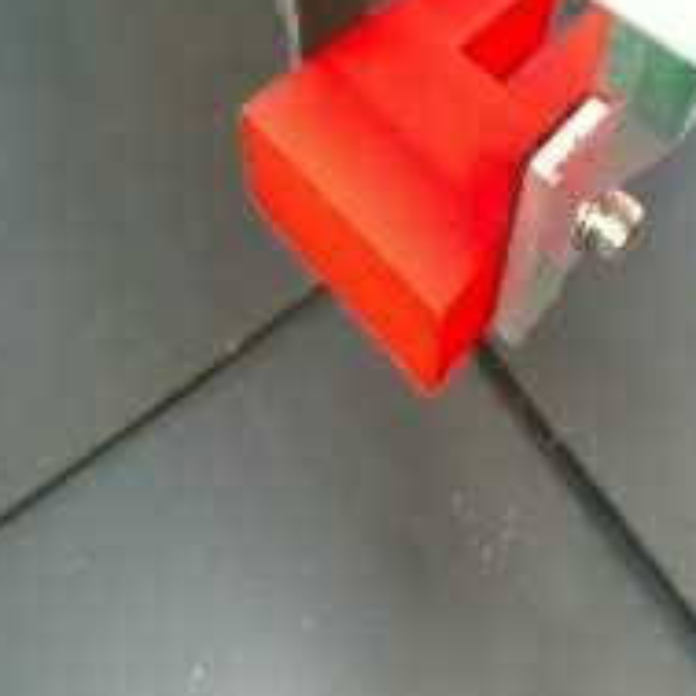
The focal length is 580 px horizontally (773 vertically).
Camera distance of the spot at (x=672, y=532)? [inches]
9.5 inches, roughly.
Measure the spot at (x=149, y=521) to the spot at (x=300, y=303), straight line. [inches]
Somewhere around 4.2 inches.
Which is at a greater distance from the camera, the spot at (x=642, y=336) or the spot at (x=554, y=178)?
Probably the spot at (x=642, y=336).
As seen in the photo, which lies farther from the camera: the spot at (x=130, y=672) or the spot at (x=233, y=395)?
It's the spot at (x=233, y=395).
What distance separates the spot at (x=554, y=178) from the spot at (x=130, y=672)? [inches]
About 8.6 inches apart.
Can you tell how far the spot at (x=300, y=303) is from the camera? [inches]
Looks like 12.0 inches.
Estimate the real-world distance between the spot at (x=233, y=395) and the spot at (x=672, y=532). [inches]
Straight line: 8.0 inches.
Can you tell how far the spot at (x=149, y=521) is from the camera? [inches]
Roughly 10.3 inches.
